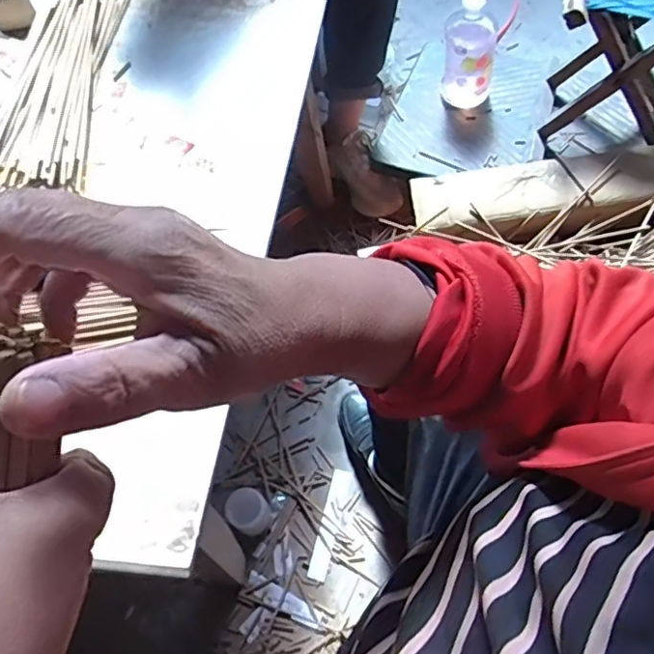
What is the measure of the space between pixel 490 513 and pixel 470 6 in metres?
0.967

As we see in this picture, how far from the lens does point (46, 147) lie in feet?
2.171

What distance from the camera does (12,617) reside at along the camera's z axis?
160mm

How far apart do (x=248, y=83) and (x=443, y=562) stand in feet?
1.943

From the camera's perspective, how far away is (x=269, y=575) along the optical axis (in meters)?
0.855

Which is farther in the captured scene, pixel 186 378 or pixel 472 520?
pixel 472 520

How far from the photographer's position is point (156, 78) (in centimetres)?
72.7

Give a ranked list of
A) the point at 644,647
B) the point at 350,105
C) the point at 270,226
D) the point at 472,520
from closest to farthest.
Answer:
the point at 644,647 → the point at 472,520 → the point at 270,226 → the point at 350,105

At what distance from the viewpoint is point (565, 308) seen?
11.53 inches

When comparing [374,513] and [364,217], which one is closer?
[374,513]

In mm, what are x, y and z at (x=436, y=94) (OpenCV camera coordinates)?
(212, -453, 1108)

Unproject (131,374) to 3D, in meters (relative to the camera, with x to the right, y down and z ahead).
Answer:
(-0.054, 0.013, 0.171)

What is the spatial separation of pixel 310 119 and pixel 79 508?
0.849 m

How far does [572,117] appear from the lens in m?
1.013

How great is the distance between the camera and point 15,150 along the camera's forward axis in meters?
0.661

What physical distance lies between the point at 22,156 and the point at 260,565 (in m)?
0.608

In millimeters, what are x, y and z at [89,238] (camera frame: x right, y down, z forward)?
(-67, -26, 173)

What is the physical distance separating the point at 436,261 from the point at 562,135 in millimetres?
909

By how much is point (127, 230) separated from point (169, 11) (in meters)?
0.751

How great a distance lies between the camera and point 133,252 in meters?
0.180

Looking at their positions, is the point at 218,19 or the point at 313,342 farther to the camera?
the point at 218,19

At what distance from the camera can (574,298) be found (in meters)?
0.297

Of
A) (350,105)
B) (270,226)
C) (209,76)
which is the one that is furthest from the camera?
(350,105)
